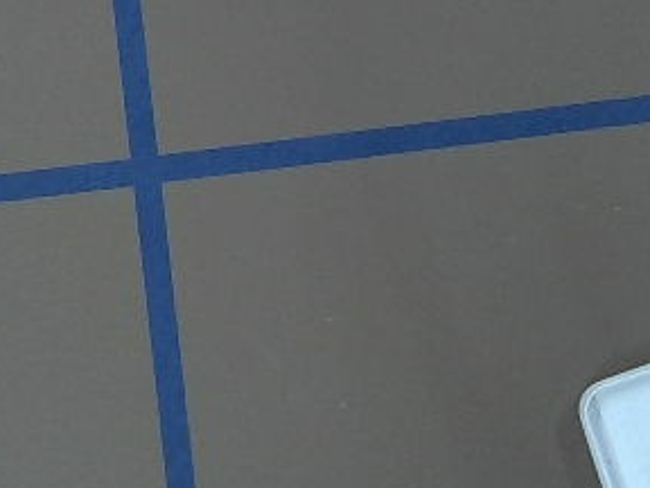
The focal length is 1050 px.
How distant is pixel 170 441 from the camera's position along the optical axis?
1.220 feet

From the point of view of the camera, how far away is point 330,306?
37.5cm

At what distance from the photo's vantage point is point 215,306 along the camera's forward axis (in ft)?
1.22

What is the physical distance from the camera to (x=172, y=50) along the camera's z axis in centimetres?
37.2

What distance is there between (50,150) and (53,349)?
0.07m

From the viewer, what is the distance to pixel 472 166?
1.241 feet

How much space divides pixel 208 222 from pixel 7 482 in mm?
114

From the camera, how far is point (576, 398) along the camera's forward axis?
38.0 centimetres

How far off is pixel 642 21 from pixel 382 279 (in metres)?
0.13

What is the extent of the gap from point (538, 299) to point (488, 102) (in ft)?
0.24

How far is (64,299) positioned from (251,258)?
0.221 ft

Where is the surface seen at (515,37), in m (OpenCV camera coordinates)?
(0.069, -0.075, 0.379)

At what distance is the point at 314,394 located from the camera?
14.76 inches

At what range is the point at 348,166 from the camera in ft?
1.23

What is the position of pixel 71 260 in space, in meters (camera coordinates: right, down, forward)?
(-0.090, 0.006, 0.370)

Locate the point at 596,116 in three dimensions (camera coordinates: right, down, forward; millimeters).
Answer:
(98, -46, 381)

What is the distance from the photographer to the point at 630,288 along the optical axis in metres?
0.38

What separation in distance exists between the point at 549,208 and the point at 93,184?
163mm
